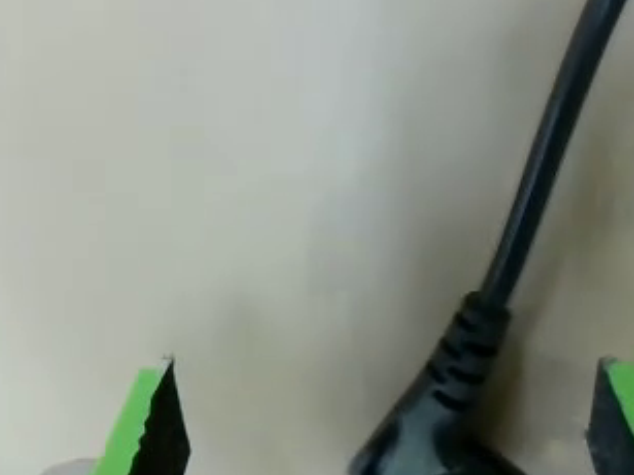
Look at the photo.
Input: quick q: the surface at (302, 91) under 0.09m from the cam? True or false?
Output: False
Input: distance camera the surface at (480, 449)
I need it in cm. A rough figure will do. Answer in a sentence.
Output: From where the picture was taken, the surface at (480, 449) is about 16cm away.
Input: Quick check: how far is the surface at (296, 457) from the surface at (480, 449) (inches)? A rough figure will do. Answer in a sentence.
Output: distance from the surface at (296, 457) to the surface at (480, 449) is roughly 2in
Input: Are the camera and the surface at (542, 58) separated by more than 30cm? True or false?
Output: False
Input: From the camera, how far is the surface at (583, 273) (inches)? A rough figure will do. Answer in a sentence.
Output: The surface at (583, 273) is at a depth of 6in.
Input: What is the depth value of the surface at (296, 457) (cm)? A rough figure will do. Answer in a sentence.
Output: Measured from the camera, the surface at (296, 457) is 19cm away.
